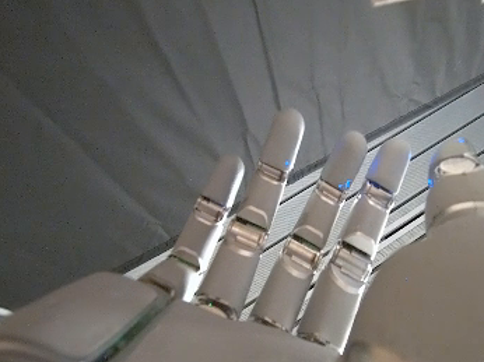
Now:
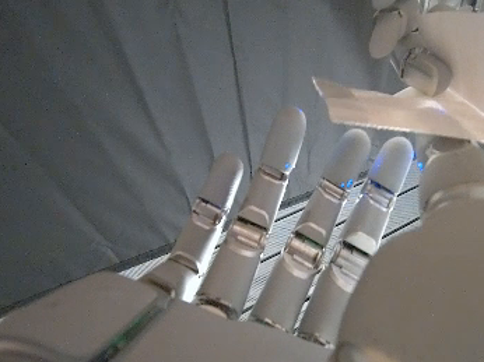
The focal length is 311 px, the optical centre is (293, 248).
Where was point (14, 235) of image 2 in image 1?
[75, 220]
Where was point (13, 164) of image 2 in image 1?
[63, 152]
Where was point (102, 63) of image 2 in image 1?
[127, 36]
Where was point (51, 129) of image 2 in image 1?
[90, 113]
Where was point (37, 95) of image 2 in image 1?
[72, 80]
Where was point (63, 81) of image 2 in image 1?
[94, 61]
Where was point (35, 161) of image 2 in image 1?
[81, 147]
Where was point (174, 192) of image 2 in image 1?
[210, 161]
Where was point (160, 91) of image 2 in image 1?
[185, 57]
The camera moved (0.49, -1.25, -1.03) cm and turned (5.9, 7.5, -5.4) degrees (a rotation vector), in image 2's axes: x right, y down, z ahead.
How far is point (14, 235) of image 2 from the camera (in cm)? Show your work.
In image 1: (75, 220)
Lens distortion: small
With the camera's turn undone = (75, 220) rotated by (-5.9, -7.5, 5.4) degrees = (13, 226)
Shift in y = 226 − 235 = -9 px, too small to triangulate
Depth by eye ≈ 58.6 cm
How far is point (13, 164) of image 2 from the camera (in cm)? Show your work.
In image 1: (63, 152)
Lens distortion: small, but non-square pixels can throw off triangulation
Depth by eye ≈ 50.1 cm
